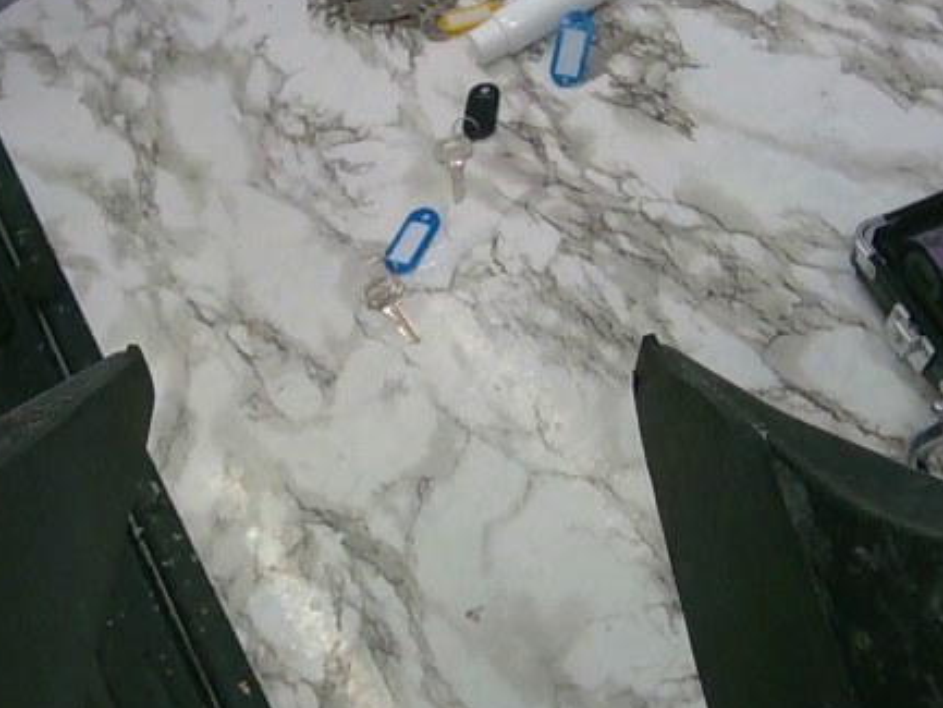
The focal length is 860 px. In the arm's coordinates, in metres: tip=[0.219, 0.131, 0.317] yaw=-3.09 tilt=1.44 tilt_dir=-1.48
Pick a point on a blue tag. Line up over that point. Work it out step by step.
Blue tag: at (578, 31)
Where the gripper would land: (579, 632)
Offset right in the picture ~ 0.037 m
Offset up in the picture ~ 0.355 m
Picture right, in the arm's axes = (cos(yaw), sin(yaw)) = (cos(-3.09), sin(-3.09)) = (-0.999, -0.052)
Picture up, in the arm's axes = (-sin(yaw), cos(yaw)) = (0.052, -0.999)
Move = offset right * picture right + offset up * picture up = 0.037 * (-0.999, -0.052) + 0.355 * (0.052, -0.999) = (-0.019, -0.357) m
New position = tip + move = (0.219, 0.131) + (-0.019, -0.357) = (0.200, -0.226) m
Length of the move = sqrt((-0.019)**2 + (-0.357)**2) = 0.358 m
Lined up to begin with (within 0.02 m)? 0.358 >= 0.02, so no
